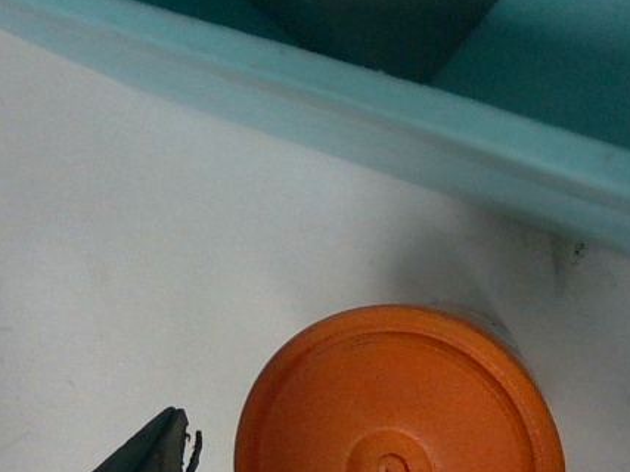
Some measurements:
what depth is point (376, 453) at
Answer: 3.1 in or so.
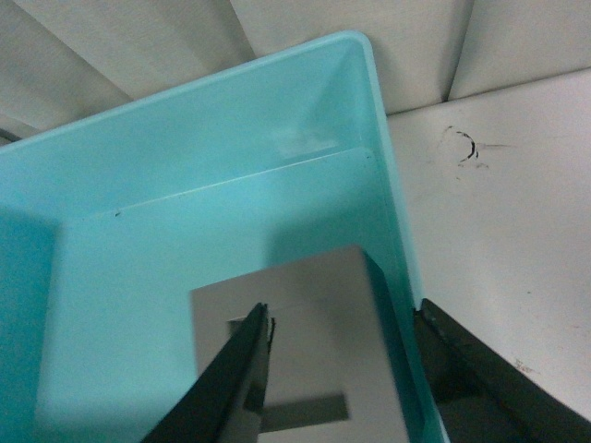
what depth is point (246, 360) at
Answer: 3.0 in or so.
